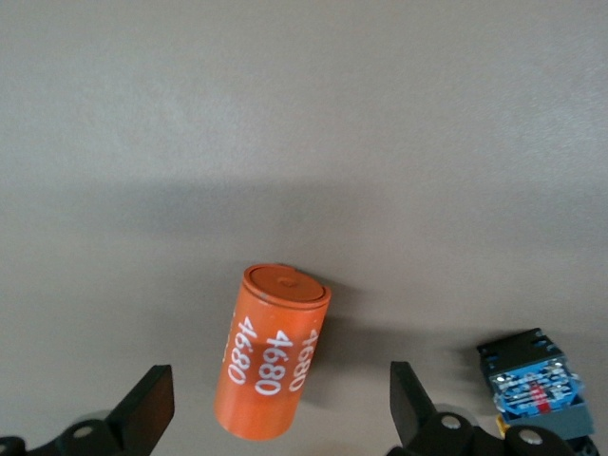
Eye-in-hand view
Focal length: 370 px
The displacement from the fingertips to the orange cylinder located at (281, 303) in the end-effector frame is zero centimetres to the left, three centimetres up and one centimetre forward.
